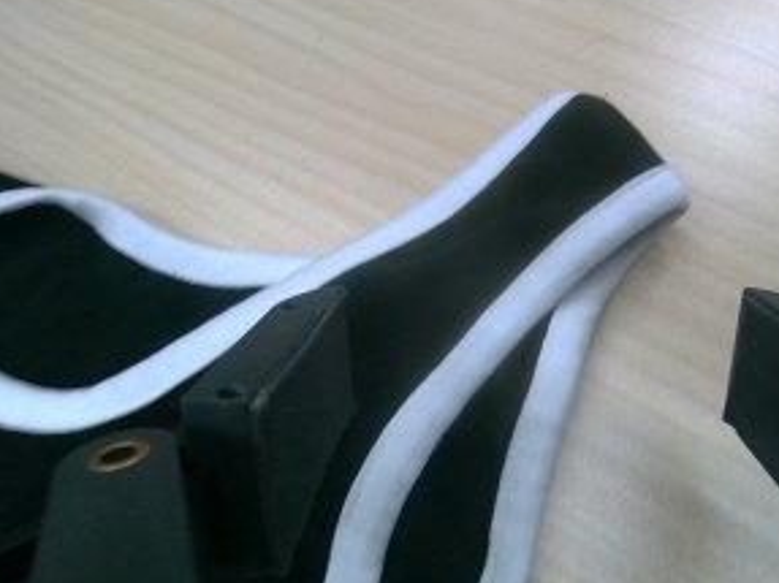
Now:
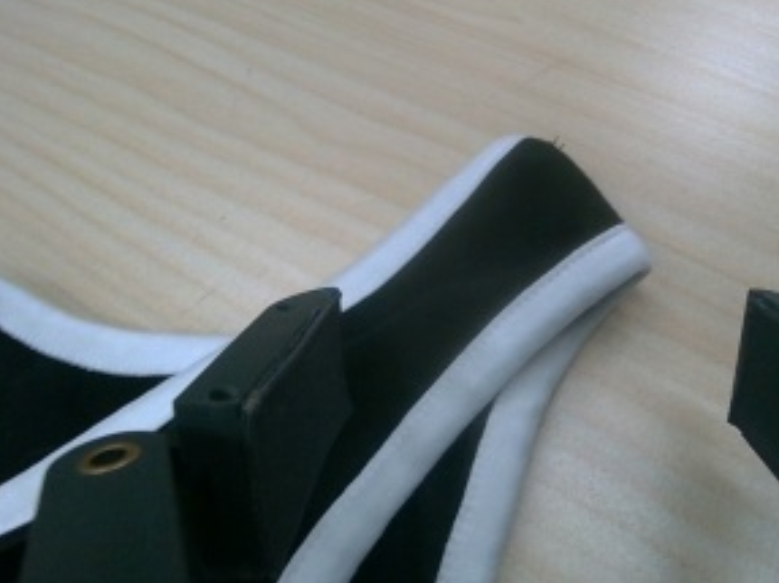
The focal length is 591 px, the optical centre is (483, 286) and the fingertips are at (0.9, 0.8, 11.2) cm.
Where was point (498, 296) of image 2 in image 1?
[556, 224]
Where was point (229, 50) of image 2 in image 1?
[300, 19]
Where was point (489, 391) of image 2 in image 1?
[543, 309]
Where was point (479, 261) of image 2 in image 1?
[537, 197]
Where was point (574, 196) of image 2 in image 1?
[620, 142]
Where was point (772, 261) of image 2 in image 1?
out of view
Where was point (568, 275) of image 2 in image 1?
[612, 210]
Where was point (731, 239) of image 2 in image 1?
[757, 190]
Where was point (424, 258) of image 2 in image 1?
[486, 195]
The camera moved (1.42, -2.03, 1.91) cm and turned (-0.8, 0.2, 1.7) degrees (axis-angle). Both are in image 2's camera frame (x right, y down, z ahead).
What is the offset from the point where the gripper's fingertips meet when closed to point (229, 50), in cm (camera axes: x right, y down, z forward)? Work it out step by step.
Match in image 1: (300, 19)
Lens distortion: small
Without the rotation = (300, 19) rotated by (0.8, -0.2, -1.7) degrees = (289, 14)
Parallax in x = 289 - 229 = 60 px
Pixels from centre = 289 - 483 = -194 px
Depth = (focal length · move right - pixels from centre · move ahead) / parallax = (591 · 1.42 - (-194) · 1.91) / 60 = (839.22 - (-370.54)) / 60 = 1209.76 / 60 = 20.2 cm
Right of the camera ≈ -8.8 cm
Down from the camera ≈ -8.2 cm
Offset = (right, down, depth) - fingertips = (-8.8, -8.2, 20.2) - (0.9, 0.8, 11.2) = (-9.7, -9.0, 9.0) cm
If I closed now, would that point be between the fingertips? no
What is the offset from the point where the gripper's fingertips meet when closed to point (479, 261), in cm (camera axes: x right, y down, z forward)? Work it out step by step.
Match in image 1: (537, 197)
Lens distortion: small
Without the rotation = (537, 197) rotated by (0.8, -0.2, -1.7) degrees = (532, 187)
Parallax in y = 187 - 261 = -74 px
Pixels from centre = 187 - 286 = -99 px
Depth = (focal length · move down - pixels from centre · move ahead) / parallax = (591 · (-2.03) - (-99) · 1.91) / (-74) = (-1199.73 - (-189.09)) / (-74) = -1010.64 / (-74) = 13.7 cm
Right of the camera = (x - centre x) · depth / focal length = (479 - 483) · 13.7 / 591 = -0.1 cm
Down from the camera = (y - centre y) · depth / focal length = (261 - 286) · 13.7 / 591 = -0.6 cm
Offset = (right, down, depth) - fingertips = (-0.1, -0.6, 13.7) - (0.9, 0.8, 11.2) = (-1.0, -1.4, 2.5) cm
If I closed now, would that point be between the fingertips? no
